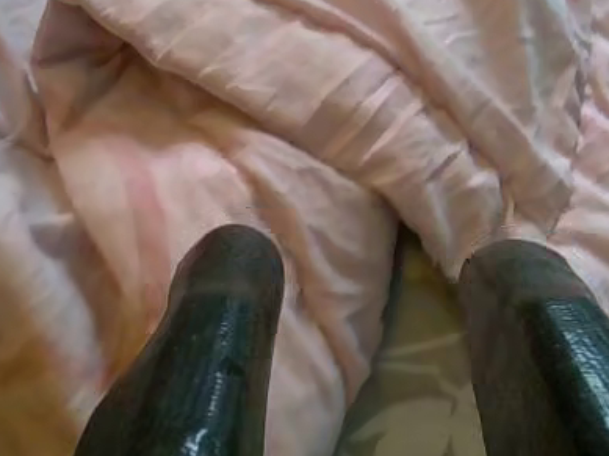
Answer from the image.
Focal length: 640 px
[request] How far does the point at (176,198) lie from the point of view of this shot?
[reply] About 171 millimetres
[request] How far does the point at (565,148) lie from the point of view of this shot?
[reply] About 211 millimetres
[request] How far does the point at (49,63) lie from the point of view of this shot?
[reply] About 205 millimetres
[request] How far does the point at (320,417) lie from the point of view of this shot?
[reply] About 167 millimetres
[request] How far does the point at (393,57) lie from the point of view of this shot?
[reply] About 191 millimetres
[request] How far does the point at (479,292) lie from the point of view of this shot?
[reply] About 88 millimetres
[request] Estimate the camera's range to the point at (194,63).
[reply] About 185 millimetres
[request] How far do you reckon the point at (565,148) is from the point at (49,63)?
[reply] About 173 millimetres
